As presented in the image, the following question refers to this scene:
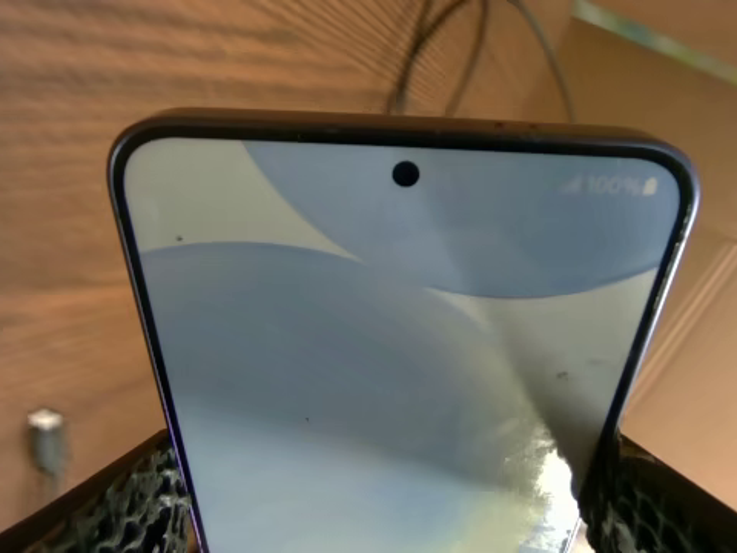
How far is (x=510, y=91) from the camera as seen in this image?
716 mm

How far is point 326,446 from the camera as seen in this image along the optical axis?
8.6 cm

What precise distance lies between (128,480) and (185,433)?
1.4cm

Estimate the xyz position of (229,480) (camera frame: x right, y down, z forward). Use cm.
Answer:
(-2.5, 3.7, 9.1)

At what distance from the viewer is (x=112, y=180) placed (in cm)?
6.8

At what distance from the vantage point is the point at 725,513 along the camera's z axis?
59 millimetres

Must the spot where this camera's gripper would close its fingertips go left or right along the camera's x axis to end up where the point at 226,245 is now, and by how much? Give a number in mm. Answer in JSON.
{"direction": "left", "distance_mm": 24}

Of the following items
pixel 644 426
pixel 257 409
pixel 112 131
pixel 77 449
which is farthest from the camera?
pixel 644 426

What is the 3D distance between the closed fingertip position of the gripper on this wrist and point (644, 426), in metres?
1.009

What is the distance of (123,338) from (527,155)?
237 mm

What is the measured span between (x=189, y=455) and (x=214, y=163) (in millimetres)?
52

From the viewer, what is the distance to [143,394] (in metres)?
0.289

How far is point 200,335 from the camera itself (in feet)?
0.253

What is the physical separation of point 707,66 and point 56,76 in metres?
0.939

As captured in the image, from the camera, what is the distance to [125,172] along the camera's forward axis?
0.216ft

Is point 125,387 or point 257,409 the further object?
point 125,387

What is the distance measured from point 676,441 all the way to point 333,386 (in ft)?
3.454

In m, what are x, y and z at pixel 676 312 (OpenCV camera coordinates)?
(0.554, 0.065, 0.862)

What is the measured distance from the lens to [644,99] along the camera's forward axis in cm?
82.2

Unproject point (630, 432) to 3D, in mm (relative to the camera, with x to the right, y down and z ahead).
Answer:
(507, 302, 932)

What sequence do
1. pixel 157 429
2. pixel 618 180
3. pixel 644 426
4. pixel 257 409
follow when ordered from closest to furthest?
pixel 618 180 < pixel 257 409 < pixel 157 429 < pixel 644 426

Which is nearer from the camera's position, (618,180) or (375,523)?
(618,180)

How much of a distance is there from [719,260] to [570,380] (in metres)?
0.940

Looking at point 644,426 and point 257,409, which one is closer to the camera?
point 257,409

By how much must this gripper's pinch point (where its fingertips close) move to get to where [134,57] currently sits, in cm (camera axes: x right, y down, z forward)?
(-8.5, -10.9, 8.0)

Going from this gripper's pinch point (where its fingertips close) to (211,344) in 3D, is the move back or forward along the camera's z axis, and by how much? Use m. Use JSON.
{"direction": "back", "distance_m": 0.017}

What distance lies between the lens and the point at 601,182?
0.207 feet
